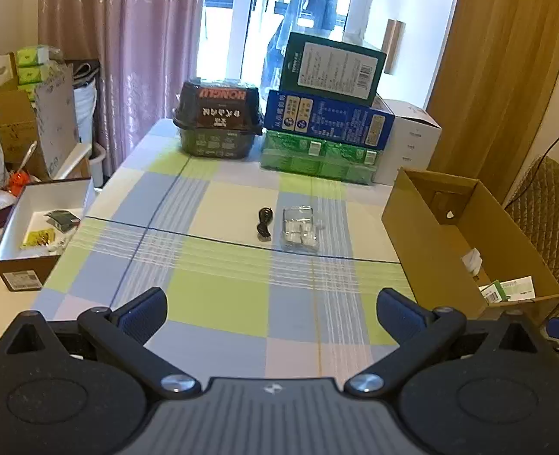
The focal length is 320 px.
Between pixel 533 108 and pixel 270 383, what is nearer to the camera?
pixel 270 383

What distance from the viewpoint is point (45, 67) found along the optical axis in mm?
986

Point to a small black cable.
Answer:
[263,222]

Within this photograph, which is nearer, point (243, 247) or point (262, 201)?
point (243, 247)

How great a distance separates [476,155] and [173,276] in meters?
0.99

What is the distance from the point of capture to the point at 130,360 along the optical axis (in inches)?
2.61

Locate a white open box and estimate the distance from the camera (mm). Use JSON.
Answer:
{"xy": [35, 235], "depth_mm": 758}

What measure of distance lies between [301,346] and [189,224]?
0.945 feet

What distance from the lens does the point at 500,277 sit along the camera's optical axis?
52.6 centimetres

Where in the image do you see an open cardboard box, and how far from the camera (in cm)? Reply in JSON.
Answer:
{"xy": [430, 235], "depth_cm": 46.8}

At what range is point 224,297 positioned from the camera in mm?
449

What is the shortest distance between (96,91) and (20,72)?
492 mm

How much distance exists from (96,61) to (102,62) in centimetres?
3.6

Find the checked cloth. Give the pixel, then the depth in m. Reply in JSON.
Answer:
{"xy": [219, 283], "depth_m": 0.467}

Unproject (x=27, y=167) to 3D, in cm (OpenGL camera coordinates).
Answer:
(-95.0, 21.4, -92.6)

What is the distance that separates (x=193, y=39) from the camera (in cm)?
136.6

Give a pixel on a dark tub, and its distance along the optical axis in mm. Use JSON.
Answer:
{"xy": [215, 123], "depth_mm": 657}

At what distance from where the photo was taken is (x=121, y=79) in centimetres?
143.5

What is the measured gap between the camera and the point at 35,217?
2.652ft

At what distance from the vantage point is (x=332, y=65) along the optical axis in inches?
22.80

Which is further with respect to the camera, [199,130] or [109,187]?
[199,130]

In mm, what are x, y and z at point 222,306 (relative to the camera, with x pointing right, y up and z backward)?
(-79, -110, -435)
